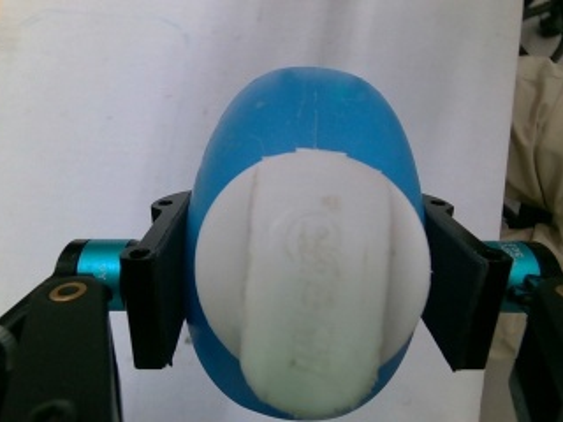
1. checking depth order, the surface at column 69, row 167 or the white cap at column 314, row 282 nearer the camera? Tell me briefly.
Going with the white cap at column 314, row 282.
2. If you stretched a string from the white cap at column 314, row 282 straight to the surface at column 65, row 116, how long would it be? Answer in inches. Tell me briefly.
Looks like 15.5 inches.
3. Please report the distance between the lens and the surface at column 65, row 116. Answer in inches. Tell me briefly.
It's roughly 14.5 inches from the lens.
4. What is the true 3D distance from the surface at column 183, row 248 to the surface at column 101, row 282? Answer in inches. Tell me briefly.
The distance is about 0.8 inches.
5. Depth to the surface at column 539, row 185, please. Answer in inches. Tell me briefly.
Depth: 19.1 inches.
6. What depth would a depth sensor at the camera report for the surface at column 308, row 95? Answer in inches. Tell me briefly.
Approximately 3.3 inches.
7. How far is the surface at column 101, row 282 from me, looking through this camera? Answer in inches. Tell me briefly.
Depth: 3.1 inches.
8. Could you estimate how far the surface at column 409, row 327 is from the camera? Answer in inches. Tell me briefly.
Somewhere near 2.8 inches.
